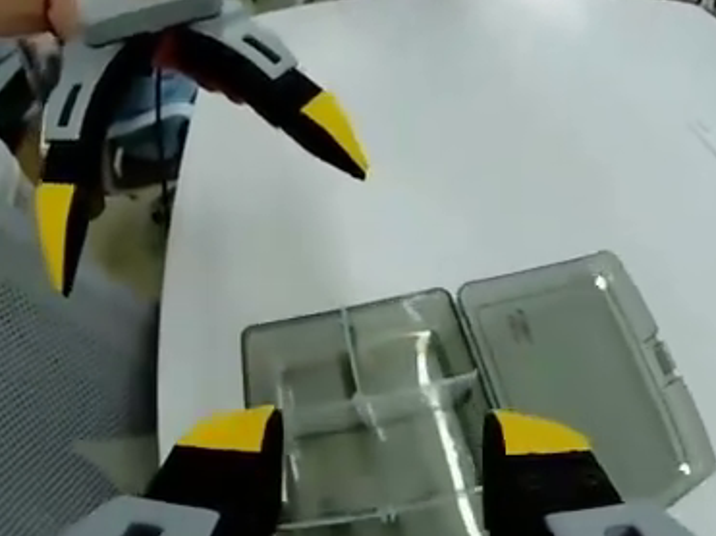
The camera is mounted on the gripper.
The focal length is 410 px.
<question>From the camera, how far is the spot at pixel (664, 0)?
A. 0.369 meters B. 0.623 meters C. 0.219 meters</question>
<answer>B.</answer>
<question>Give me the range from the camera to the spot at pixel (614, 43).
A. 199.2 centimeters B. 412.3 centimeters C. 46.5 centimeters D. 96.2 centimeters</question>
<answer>C.</answer>
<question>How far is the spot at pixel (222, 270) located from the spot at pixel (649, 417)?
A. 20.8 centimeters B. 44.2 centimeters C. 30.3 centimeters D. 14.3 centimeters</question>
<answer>C.</answer>
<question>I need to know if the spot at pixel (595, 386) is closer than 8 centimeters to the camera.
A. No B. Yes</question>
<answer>A.</answer>
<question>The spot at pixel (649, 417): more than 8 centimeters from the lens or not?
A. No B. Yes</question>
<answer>B.</answer>
